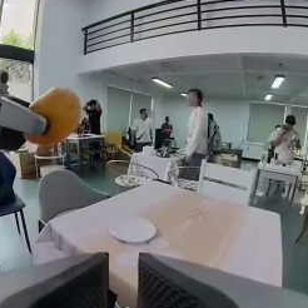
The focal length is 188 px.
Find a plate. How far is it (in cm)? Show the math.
Position in the image: (132, 230)
Opposite edges: (109, 230), (157, 230)
Span in the image = 157 - 109 = 48 px
True span ≈ 15.9 cm
Depth = focal length * true span / span in the image = 188 * 15.9 / 48 = 62.3 cm
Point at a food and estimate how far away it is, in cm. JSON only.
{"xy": [57, 113], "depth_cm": 23.5}
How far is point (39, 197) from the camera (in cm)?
101.3
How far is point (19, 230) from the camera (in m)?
1.708
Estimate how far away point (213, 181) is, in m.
1.266
